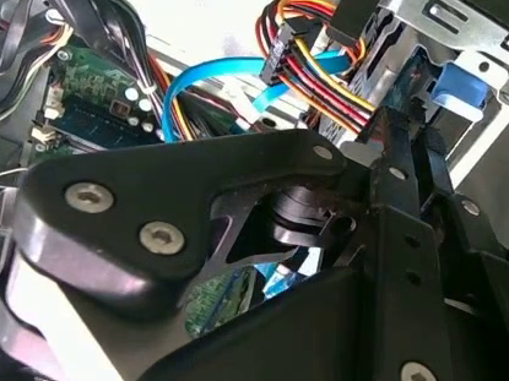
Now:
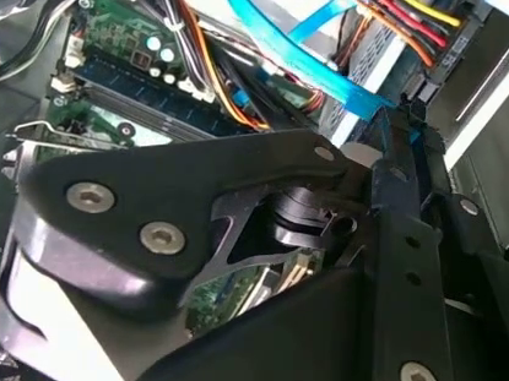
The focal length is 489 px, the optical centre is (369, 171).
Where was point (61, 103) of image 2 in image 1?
[43, 149]
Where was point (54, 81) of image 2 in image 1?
[35, 130]
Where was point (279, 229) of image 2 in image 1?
on the gripper
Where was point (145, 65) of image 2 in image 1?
[124, 114]
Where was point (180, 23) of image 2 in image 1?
[153, 86]
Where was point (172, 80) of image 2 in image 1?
[150, 128]
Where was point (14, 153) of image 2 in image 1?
out of view
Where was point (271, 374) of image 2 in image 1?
on the gripper
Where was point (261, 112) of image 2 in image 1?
hidden
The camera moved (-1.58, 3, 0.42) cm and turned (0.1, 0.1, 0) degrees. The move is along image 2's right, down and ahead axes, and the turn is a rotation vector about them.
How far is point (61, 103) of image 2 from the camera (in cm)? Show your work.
Same point in image 1: (43, 149)
Lens distortion: small
Without the rotation = (43, 149) rotated by (-0.1, -0.1, 0) degrees = (42, 150)
Disparity in y = 150 − 103 = 47 px
Pixels from centre = 150 − 171 = -21 px
Depth = (focal length × move down − pixels from centre × move ahead) ÷ disparity = (489 × 3 − (-21) × 0.42) ÷ 47 = (1467 − (-8.82)) ÷ 47 = 1475.82 ÷ 47 = 31.4 cm
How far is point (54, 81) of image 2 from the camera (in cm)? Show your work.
Same point in image 1: (35, 130)
Lens distortion: small
Without the rotation = (35, 130) rotated by (-0.1, -0.1, 0) degrees = (34, 131)
Disparity in y = 131 − 81 = 50 px
Pixels from centre = 131 − 171 = -40 px
Depth = (focal length × move down − pixels from centre × move ahead) ÷ disparity = (489 × 3 − (-40) × 0.42) ÷ 50 = (1467 − (-16.8)) ÷ 50 = 1483.8 ÷ 50 = 29.7 cm
